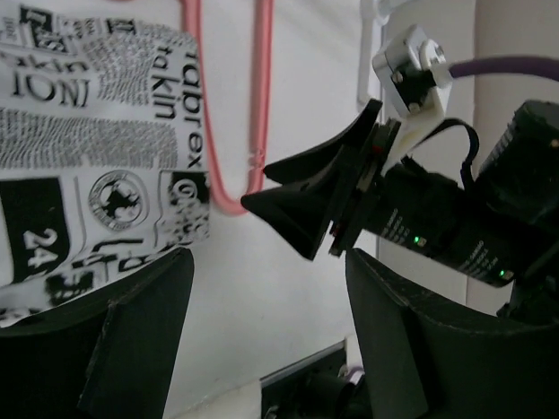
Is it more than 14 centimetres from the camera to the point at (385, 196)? Yep.
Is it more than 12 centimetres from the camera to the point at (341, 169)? Yep.
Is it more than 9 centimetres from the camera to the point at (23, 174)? Yep.
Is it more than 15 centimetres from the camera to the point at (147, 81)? Yep.
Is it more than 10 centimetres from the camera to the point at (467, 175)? Yep.
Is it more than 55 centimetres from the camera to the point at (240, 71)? Nope.
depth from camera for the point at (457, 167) Roughly 68.1 centimetres.
